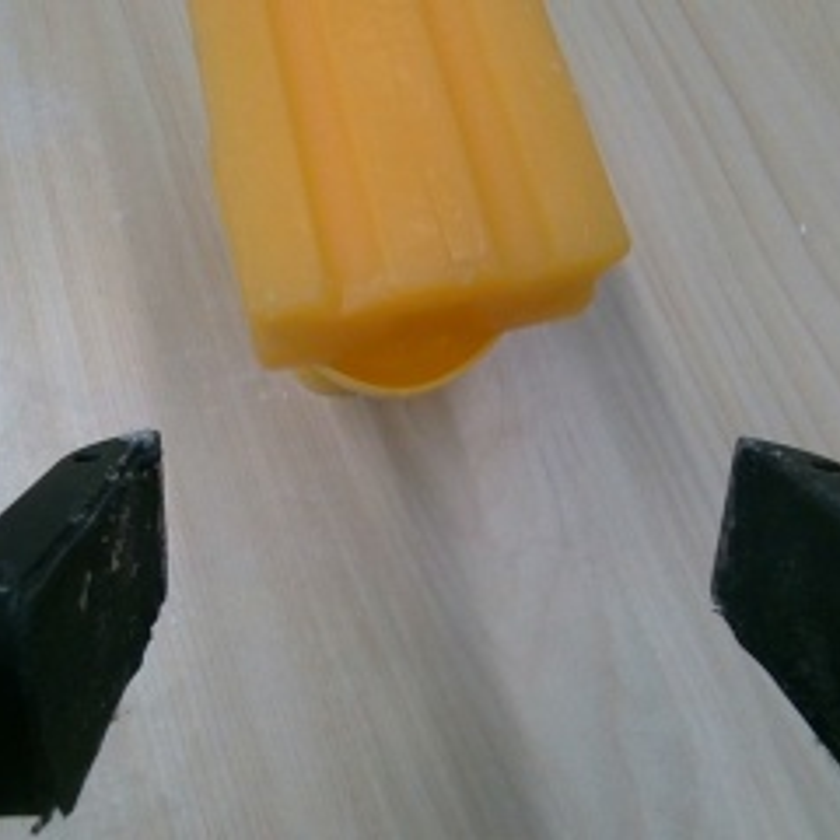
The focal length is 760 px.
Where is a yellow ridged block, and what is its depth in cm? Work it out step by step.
Pixel: (425, 225)
Edge pixels: (223, 208), (597, 154)
Span in the image = sqrt((597 - 223)^2 + (208 - 154)^2) = 378 px
Real span: about 7.0 cm
Depth = focal length * real span / span in the image = 760 * 7.0 / 378 = 14.1 cm
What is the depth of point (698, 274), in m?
0.233
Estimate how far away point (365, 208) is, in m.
0.137
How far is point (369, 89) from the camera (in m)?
0.144
